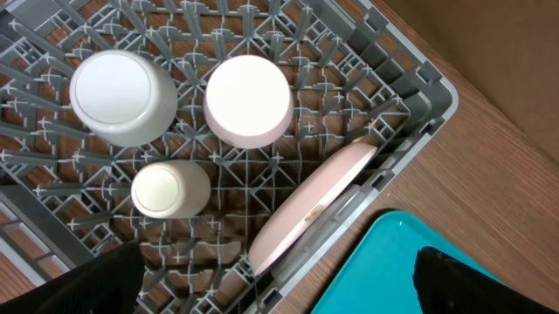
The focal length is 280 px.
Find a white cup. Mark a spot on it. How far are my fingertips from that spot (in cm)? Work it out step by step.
Where the fingertips would meet: pixel (277, 258), depth ≈ 9.5 cm
White cup: pixel (123, 90), depth ≈ 31.4 cm
Ahead = object depth − fingertip depth = 31.4 − 9.5 = 21.9 cm
Right of the fingertips ≈ -17.4 cm
Down from the fingertips ≈ -10.9 cm
Distance = √(ahead² + right² + down²) = √(21.9² + (-17.4)² + (-10.9)²) = 30.0 cm
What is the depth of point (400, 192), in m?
0.442
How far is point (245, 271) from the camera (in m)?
0.387
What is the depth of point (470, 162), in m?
0.459
